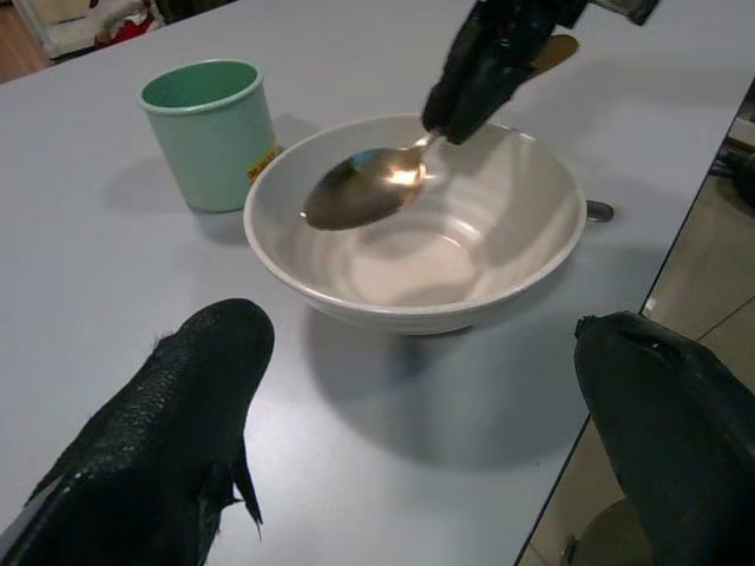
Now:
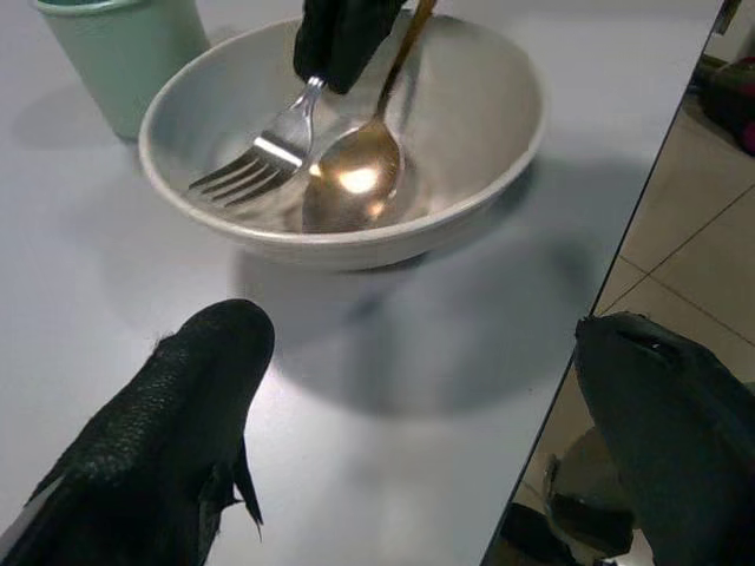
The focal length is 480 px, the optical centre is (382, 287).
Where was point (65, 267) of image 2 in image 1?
[138, 319]
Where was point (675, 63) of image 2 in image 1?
[690, 165]
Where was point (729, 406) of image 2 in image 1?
on the gripper
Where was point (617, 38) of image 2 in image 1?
[637, 140]
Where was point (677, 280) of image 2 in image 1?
hidden
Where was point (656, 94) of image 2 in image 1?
[671, 194]
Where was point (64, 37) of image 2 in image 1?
[162, 131]
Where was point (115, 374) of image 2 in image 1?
hidden
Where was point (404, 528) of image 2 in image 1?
out of view
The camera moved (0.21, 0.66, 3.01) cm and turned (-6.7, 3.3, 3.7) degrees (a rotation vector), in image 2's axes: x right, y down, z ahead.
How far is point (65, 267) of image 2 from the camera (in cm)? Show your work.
In image 1: (138, 319)
Lens distortion: small
Corrected for the turn = (138, 319) rotated by (6.7, -3.3, -3.7) degrees = (104, 280)
Shift in x = 104 - 65 = 39 px
Pixels from centre = 104 - 382 = -278 px
Depth = (focal length × move right - pixels from centre × move ahead) / shift = (480 × 0.21 - (-278) × 3.01) / 39 = (100.8 - (-836.78)) / 39 = 937.58 / 39 = 24.0 cm
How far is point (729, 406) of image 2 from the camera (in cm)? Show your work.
In image 1: it moves with the camera, so can't triangulate
Estimated depth ≈ 6.5 cm
